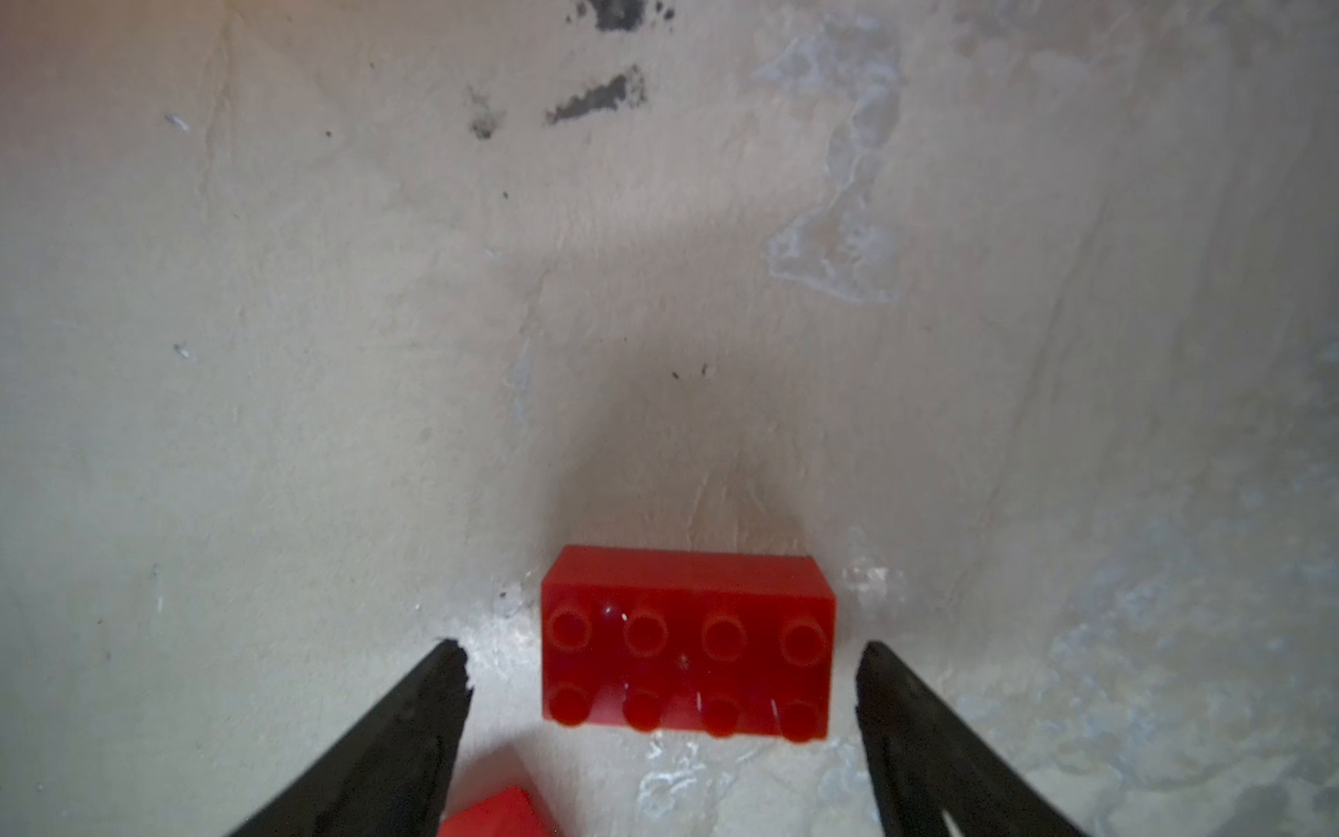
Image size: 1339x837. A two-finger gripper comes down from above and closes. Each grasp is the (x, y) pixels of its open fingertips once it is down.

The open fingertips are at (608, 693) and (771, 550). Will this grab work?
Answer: No

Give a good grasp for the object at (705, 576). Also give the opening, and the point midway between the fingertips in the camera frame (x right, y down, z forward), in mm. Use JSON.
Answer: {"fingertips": [[519, 591], [854, 652]], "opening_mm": 83, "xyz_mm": [5, 48, 116]}

